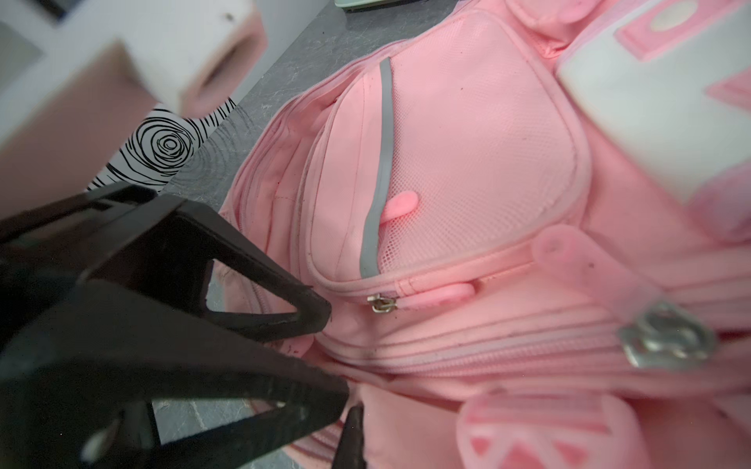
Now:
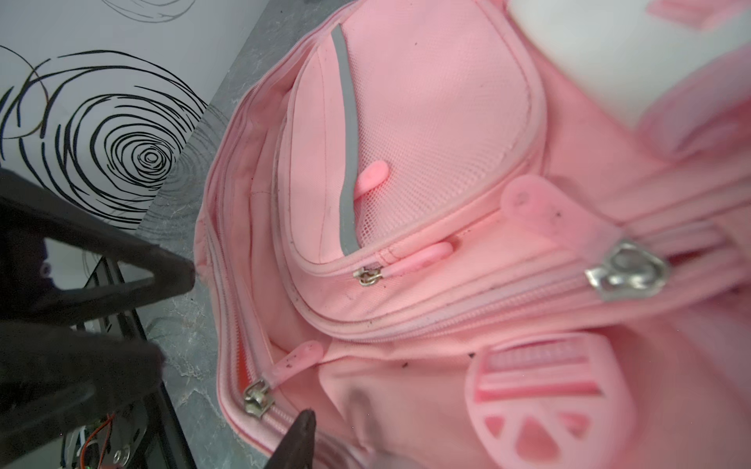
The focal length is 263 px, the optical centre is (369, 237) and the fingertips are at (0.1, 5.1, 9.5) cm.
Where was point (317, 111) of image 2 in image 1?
[353, 133]
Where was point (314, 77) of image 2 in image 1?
[356, 101]
